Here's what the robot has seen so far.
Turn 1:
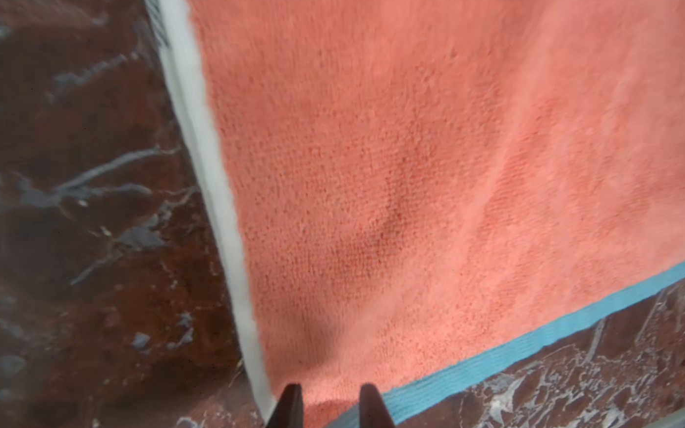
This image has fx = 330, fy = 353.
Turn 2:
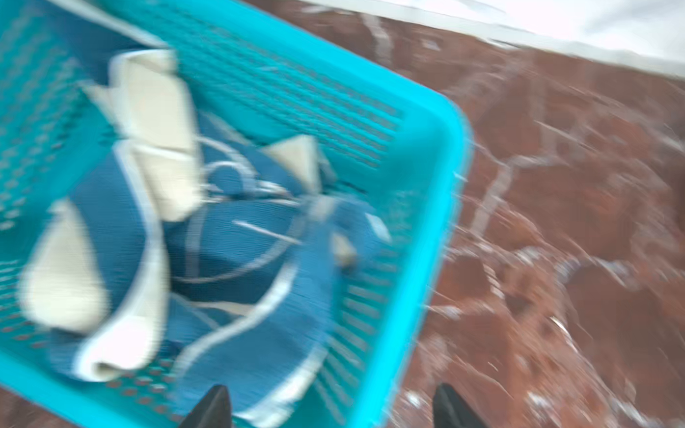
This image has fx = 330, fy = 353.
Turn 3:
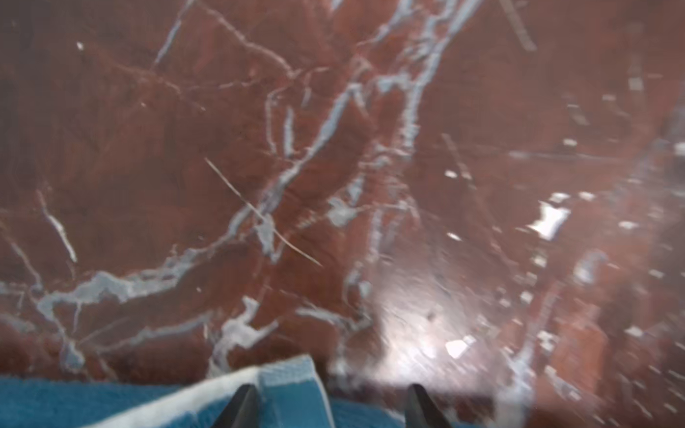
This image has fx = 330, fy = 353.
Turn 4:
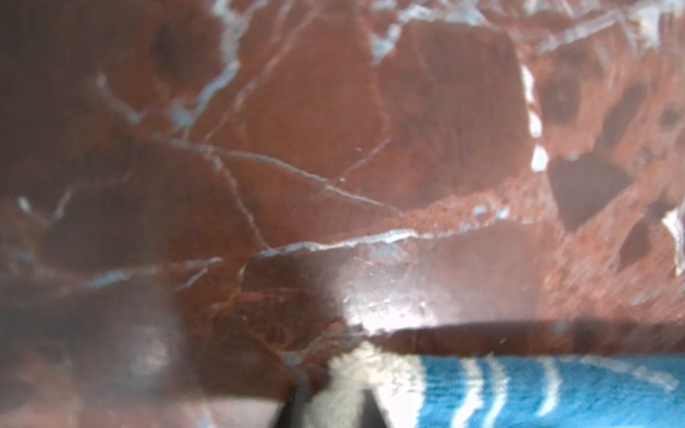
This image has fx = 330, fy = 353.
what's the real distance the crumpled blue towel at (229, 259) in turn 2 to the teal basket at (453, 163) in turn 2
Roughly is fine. Around 7 inches.
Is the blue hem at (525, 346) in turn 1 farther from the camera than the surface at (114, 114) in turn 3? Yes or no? Yes.
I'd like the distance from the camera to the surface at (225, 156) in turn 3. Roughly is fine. Around 4 inches.
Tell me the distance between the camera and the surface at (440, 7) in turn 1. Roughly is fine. Around 3 inches.
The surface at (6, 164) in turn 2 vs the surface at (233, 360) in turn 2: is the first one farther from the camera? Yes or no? Yes.
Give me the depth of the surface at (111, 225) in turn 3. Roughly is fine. Around 4 inches.
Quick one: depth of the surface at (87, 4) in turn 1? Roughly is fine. Around 3 inches.
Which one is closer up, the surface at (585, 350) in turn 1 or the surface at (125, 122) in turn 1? The surface at (125, 122) in turn 1.
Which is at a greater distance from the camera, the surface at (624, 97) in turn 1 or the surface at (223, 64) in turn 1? The surface at (624, 97) in turn 1.
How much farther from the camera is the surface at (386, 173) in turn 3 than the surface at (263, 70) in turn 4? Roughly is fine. 1 inch.
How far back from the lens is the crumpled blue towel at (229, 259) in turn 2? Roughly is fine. Around 11 inches.
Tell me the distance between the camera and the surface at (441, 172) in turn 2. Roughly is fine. Around 9 inches.
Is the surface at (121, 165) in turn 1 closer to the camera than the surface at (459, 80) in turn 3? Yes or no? Yes.
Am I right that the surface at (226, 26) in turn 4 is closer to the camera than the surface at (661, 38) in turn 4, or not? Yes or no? Yes.
